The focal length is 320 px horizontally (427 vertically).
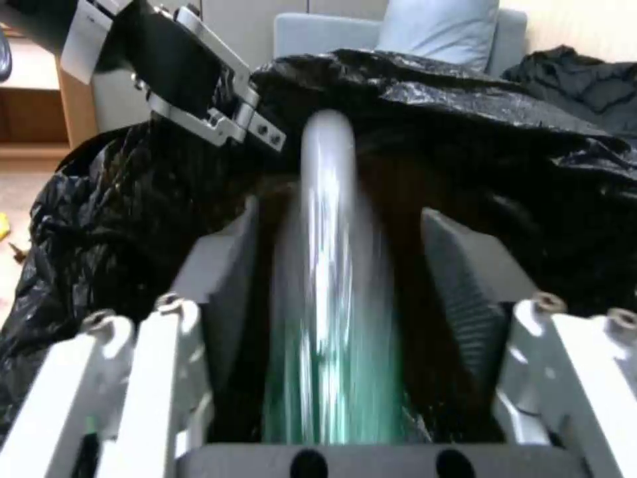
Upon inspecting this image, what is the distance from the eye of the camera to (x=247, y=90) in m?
0.197

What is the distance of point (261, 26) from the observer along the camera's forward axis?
1606 millimetres

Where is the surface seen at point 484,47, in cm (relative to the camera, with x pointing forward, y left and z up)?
(102.0, -52.1, 46.1)

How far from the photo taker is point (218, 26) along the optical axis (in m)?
1.595

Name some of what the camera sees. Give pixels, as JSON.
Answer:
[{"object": "bottle", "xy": [328, 265]}]

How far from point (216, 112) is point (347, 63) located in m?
0.081

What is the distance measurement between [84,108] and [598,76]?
1874 mm

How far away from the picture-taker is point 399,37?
4.236ft

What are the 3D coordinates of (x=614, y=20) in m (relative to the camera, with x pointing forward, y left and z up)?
(0.863, -0.790, 0.446)

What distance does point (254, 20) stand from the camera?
160.0cm

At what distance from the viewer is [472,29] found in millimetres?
1017

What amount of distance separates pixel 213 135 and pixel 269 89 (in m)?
0.040

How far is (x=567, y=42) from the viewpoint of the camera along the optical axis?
0.975 m

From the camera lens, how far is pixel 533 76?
909 millimetres
